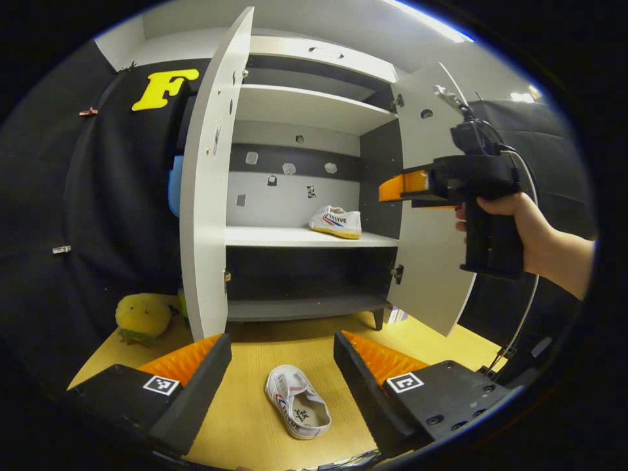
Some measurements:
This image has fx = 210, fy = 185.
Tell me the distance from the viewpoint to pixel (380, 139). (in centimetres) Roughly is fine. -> 64 cm.
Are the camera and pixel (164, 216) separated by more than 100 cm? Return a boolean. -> False
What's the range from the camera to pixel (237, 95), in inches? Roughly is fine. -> 13 in.
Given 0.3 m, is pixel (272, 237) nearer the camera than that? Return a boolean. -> False
